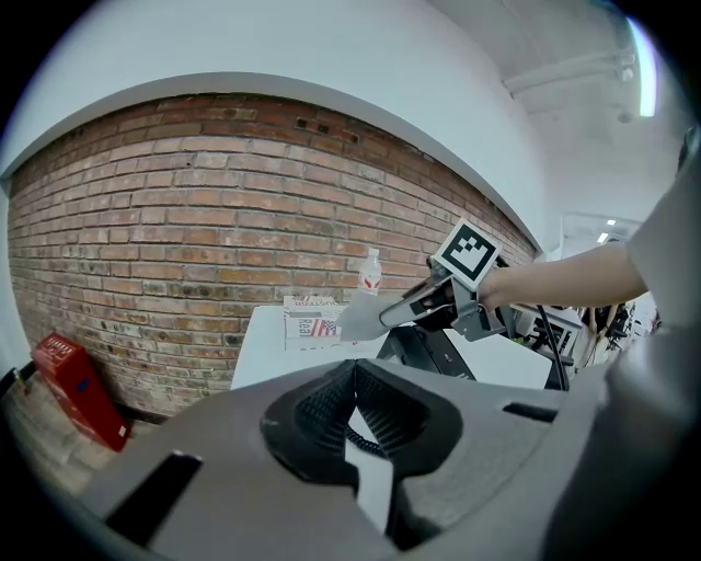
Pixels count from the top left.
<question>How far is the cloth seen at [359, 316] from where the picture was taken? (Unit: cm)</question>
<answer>Approximately 27 cm</answer>
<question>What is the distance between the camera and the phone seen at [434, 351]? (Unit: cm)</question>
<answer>Approximately 26 cm</answer>
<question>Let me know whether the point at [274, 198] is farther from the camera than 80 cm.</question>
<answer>No</answer>
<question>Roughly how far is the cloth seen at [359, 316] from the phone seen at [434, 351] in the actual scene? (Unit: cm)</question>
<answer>Approximately 15 cm</answer>
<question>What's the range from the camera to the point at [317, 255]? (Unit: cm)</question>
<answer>Approximately 56 cm</answer>
